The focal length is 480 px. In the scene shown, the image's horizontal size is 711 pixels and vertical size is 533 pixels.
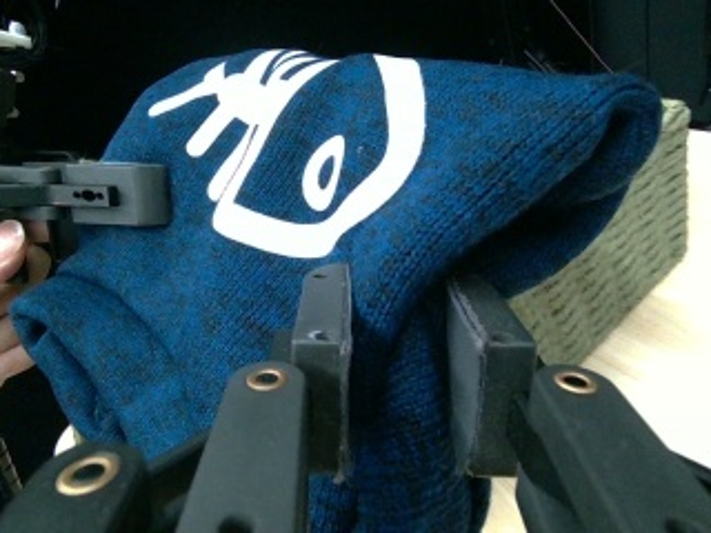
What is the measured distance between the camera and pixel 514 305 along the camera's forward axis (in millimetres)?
248

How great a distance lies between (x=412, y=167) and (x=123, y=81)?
0.924m

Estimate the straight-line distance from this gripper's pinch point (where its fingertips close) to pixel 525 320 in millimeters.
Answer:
170

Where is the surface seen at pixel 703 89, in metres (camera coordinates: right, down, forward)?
(0.819, -0.417, 1.150)

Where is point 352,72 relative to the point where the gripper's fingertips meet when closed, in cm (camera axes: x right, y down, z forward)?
(-0.7, -7.1, 4.7)

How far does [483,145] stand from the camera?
89 millimetres

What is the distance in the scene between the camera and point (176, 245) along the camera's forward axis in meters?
0.186

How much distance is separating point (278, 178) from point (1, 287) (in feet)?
0.485

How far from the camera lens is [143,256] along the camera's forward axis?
7.67 inches

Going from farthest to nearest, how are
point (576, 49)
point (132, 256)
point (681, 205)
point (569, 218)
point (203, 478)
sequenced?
point (576, 49), point (681, 205), point (132, 256), point (569, 218), point (203, 478)

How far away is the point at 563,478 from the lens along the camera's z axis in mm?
58

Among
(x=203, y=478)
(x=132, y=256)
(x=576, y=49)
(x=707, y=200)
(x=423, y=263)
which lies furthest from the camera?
(x=576, y=49)

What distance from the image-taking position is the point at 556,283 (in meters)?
0.263

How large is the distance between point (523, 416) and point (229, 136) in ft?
0.508

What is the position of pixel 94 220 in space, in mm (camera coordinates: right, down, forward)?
(-107, -19, 195)

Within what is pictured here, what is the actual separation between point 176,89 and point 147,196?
61 mm

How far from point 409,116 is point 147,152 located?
0.457 feet

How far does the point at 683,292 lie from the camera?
1.048ft

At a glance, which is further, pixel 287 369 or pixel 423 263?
pixel 423 263

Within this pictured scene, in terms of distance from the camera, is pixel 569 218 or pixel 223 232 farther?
pixel 223 232

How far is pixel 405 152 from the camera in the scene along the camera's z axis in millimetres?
113

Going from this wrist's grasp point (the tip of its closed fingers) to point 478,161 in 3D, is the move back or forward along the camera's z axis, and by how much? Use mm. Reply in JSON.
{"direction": "back", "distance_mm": 24}

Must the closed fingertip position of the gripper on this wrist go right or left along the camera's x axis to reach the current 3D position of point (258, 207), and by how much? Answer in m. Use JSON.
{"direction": "left", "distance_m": 0.039}

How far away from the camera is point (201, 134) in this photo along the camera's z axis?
0.648ft

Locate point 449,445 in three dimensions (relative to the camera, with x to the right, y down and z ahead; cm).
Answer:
(1.8, 3.4, 9.3)

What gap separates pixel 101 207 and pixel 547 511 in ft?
0.623

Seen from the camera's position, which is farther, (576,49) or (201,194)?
(576,49)
